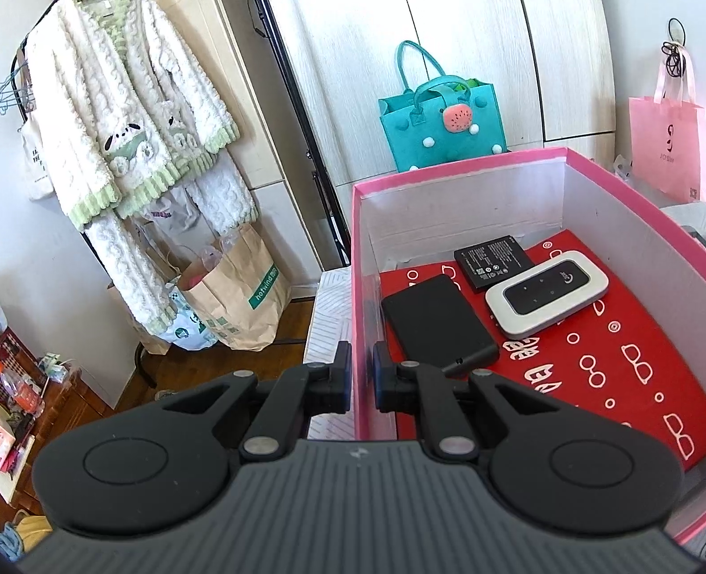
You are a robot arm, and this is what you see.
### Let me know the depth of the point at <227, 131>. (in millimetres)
838 mm.

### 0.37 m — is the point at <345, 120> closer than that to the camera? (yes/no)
No.

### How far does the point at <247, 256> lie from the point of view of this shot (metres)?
1.02 m.

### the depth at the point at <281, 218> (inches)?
47 in.

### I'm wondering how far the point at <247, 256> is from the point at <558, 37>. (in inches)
49 in.

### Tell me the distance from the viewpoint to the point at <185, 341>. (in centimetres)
109 cm.

